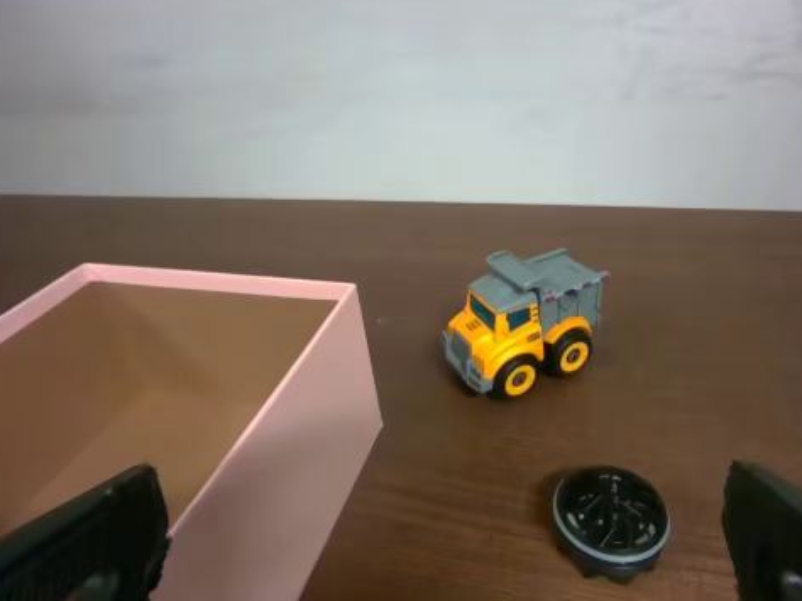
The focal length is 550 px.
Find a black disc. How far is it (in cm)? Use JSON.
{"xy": [609, 517], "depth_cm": 25.1}
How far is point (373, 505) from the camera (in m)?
0.295
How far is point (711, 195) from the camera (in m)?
0.565
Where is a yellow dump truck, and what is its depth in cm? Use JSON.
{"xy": [523, 322], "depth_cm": 33.9}
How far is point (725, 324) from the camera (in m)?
0.405
